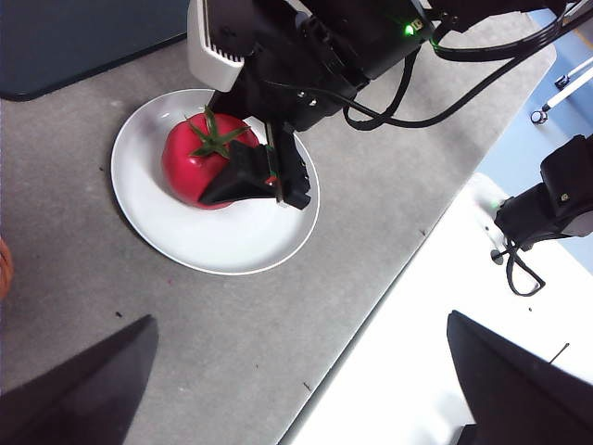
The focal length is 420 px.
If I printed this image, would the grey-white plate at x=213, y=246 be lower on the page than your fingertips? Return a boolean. False.
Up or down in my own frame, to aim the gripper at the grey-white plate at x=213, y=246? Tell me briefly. Move down.
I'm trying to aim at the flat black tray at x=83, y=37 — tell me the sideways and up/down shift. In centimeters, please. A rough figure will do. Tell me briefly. 20 centimetres left and 9 centimetres up, roughly.
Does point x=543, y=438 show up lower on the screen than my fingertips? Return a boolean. True.
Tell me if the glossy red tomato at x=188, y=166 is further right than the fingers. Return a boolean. False
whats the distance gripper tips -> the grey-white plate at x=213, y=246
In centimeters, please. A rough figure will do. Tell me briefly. The gap is 25 centimetres.
